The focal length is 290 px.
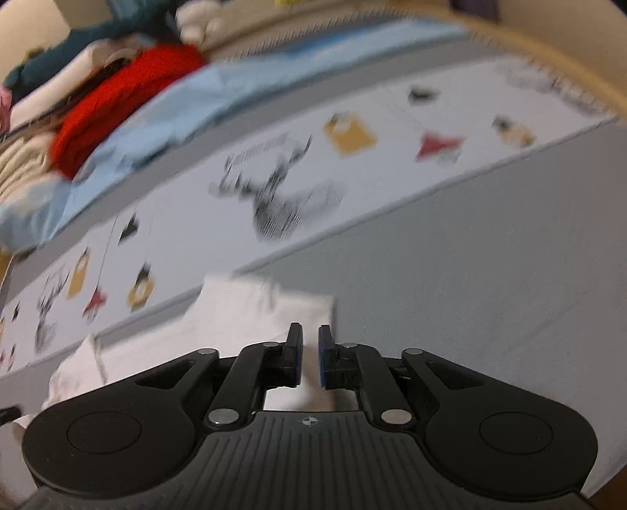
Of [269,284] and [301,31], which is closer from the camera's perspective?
[269,284]

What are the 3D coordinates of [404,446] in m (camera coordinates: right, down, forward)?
(0.018, 0.036, 0.047)

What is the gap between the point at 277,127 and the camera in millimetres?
527

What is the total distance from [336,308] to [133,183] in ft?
2.153

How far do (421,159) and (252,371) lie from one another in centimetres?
36.5

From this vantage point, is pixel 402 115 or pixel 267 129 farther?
pixel 267 129

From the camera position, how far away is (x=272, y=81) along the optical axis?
612 mm

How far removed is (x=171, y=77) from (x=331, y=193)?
2.107ft

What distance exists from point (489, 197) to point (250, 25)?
121.0 centimetres

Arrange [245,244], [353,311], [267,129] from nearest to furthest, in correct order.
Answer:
[353,311], [245,244], [267,129]

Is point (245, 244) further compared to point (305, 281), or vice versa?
point (245, 244)

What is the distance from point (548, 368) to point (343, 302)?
20.9cm

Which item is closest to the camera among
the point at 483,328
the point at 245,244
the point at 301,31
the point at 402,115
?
the point at 483,328

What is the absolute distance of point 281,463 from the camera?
4.4cm

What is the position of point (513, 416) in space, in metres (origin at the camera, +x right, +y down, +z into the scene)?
(0.047, 0.035, 0.049)

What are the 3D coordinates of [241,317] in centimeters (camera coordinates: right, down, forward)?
(-7.5, 5.9, 30.7)

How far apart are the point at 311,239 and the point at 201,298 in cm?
15.1

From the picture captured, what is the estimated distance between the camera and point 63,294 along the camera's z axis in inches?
19.27

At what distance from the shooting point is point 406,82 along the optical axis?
0.493 metres

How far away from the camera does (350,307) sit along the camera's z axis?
277 millimetres

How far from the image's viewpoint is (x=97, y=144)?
0.674m

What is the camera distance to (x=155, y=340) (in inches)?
12.91

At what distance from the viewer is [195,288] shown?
0.358 m
